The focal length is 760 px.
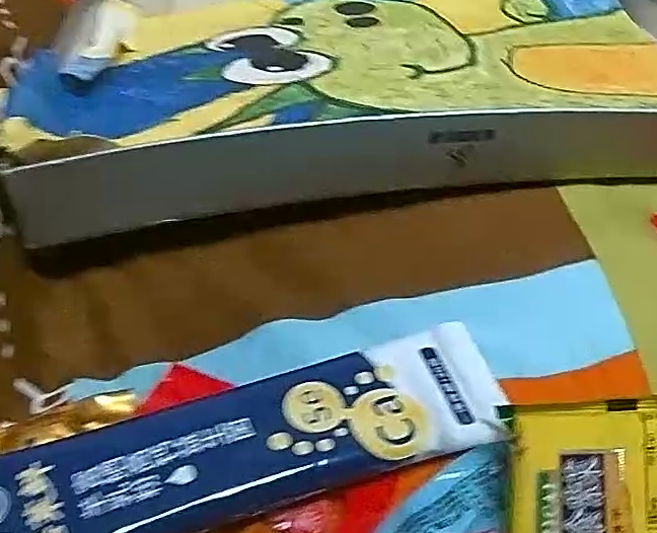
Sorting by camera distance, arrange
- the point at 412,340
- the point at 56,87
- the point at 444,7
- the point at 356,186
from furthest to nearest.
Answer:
the point at 444,7
the point at 56,87
the point at 356,186
the point at 412,340

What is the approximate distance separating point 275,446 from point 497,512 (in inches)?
2.54

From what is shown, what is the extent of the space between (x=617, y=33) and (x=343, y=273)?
0.281m

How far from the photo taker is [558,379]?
23.8 cm

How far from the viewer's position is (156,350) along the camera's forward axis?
0.877ft

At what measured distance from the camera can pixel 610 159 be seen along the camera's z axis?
0.288 m

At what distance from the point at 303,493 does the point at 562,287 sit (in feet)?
0.407

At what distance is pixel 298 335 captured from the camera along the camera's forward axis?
0.253m

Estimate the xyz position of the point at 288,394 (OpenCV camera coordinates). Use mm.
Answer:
(-11, 35, 209)

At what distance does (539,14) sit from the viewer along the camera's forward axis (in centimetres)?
45.5

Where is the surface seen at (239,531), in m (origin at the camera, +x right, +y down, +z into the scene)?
(-0.025, 0.069, 0.194)

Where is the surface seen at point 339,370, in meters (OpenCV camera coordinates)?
(0.003, 0.030, 0.218)

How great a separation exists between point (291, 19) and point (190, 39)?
0.200 ft

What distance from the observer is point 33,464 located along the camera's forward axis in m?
0.189

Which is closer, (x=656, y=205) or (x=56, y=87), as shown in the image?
(x=656, y=205)

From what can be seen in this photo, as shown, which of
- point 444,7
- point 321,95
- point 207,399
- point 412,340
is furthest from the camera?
point 444,7

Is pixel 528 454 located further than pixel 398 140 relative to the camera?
No

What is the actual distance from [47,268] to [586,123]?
21.6cm

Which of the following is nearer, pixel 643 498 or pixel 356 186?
pixel 643 498

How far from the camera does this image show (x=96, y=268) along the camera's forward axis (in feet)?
0.977

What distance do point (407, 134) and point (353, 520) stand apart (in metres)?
0.136

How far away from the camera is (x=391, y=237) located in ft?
0.936

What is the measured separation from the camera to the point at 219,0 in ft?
1.521
